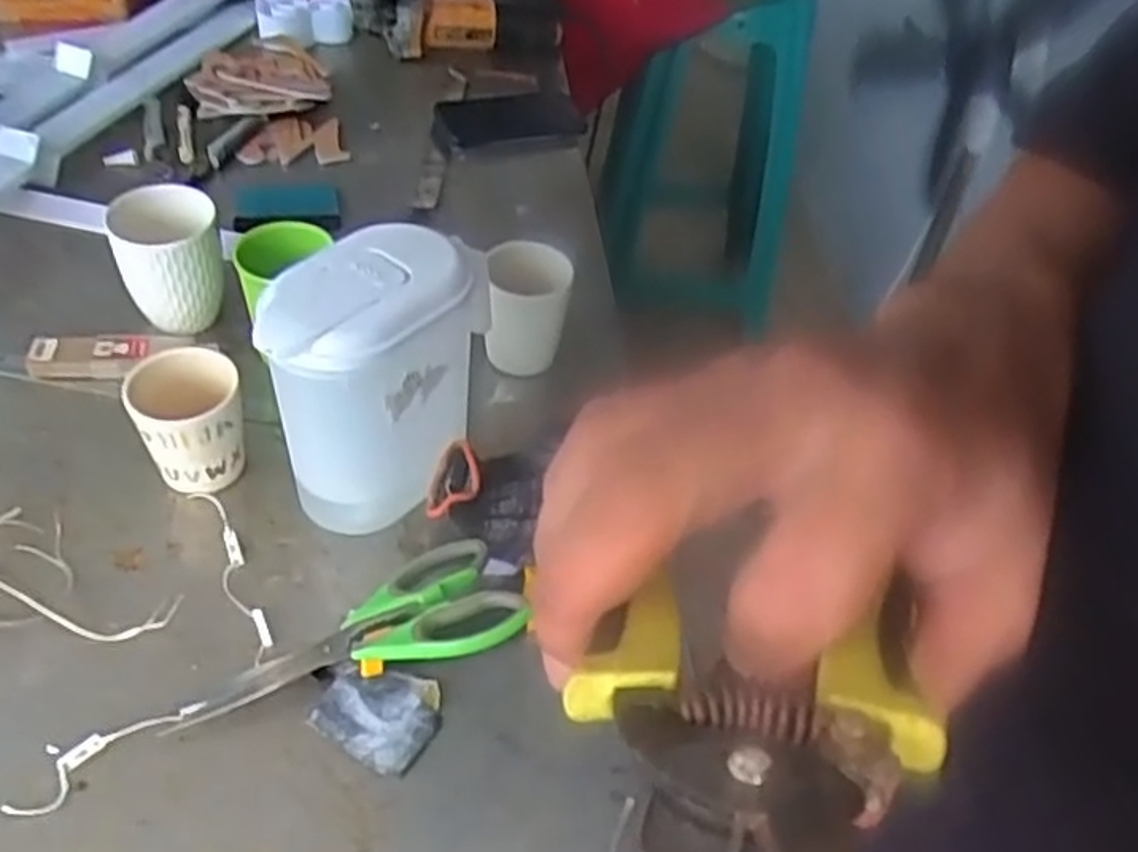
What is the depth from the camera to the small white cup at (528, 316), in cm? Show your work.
Edges: (530, 240), (527, 376)
Real size parallel to the image plane ≈ 11.1 cm
Size in the image = √((530 − 527)² + (376 − 240)²) = 136 px
Focal length ≈ 970 px
Distance = focal length × real size ÷ size in the image = 970 × 11.1 ÷ 136 = 79.2 cm
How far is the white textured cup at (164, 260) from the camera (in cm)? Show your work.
Edges: (165, 183), (165, 333)
Real size parallel to the image plane ≈ 12.2 cm
Size in the image = 333 − 183 = 150 px
Distance = focal length × real size ÷ size in the image = 970 × 12.2 ÷ 150 = 78.9 cm
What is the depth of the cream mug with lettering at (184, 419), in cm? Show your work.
Edges: (186, 346), (186, 494)
Real size parallel to the image plane ≈ 10.4 cm
Size in the image = 494 − 346 = 148 px
Distance = focal length × real size ÷ size in the image = 970 × 10.4 ÷ 148 = 68.2 cm
